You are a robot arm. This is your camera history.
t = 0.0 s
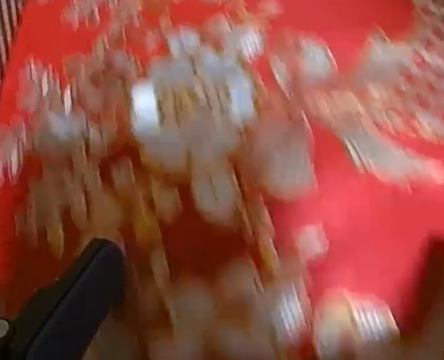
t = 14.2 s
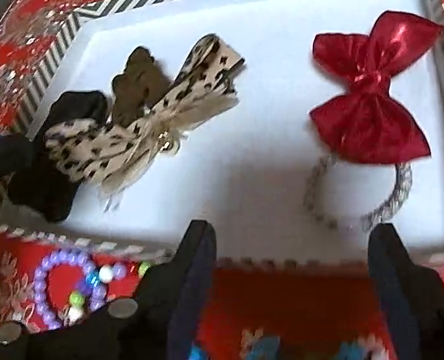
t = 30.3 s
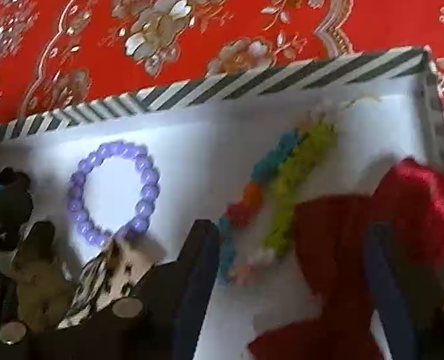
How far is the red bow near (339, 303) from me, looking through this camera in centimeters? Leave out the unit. 14.3
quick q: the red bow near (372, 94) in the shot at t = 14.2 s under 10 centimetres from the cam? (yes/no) No
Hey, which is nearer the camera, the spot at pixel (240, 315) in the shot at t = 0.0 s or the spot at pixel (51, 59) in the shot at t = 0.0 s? spot at pixel (240, 315) in the shot at t = 0.0 s
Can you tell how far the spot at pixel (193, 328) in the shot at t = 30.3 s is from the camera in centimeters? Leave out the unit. 9.3
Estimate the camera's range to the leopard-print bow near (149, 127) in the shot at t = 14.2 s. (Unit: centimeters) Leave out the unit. 26.7
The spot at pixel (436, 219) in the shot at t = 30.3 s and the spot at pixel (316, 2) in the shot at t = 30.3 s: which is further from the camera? spot at pixel (316, 2) in the shot at t = 30.3 s
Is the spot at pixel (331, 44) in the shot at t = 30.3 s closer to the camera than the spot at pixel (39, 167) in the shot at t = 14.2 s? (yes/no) Yes
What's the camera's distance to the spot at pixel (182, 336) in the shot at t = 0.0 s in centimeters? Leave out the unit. 11.4
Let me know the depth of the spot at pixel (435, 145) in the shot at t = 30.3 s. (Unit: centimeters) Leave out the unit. 15.1
